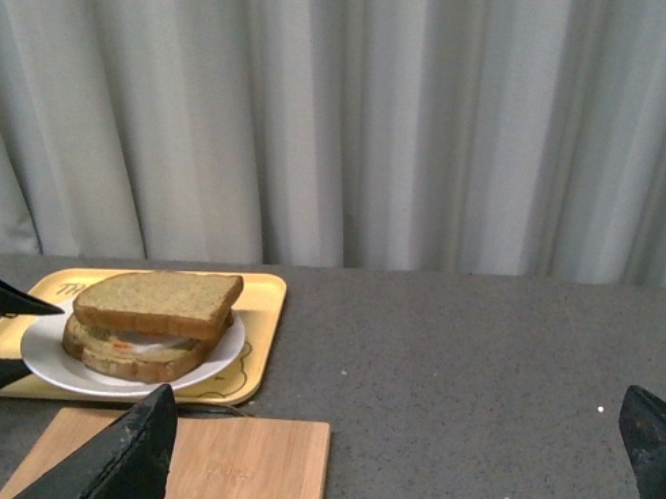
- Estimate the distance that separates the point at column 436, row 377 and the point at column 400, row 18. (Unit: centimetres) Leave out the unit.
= 38.8
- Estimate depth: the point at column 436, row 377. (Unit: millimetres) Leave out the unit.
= 524
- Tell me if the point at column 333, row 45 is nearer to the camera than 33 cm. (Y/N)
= N.
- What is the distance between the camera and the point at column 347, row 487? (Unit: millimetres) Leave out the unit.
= 411
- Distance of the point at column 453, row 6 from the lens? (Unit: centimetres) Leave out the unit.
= 60.1
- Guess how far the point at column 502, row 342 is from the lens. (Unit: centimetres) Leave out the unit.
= 57.4
